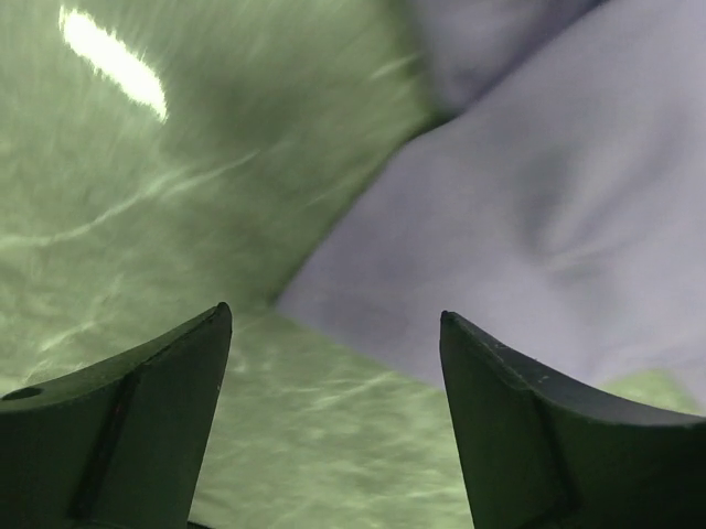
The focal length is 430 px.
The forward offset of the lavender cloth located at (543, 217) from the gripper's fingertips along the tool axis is 5.5 centimeters.
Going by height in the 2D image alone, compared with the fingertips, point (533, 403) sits lower.
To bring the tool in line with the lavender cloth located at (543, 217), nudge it right.
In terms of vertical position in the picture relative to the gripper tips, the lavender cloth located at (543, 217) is further up.
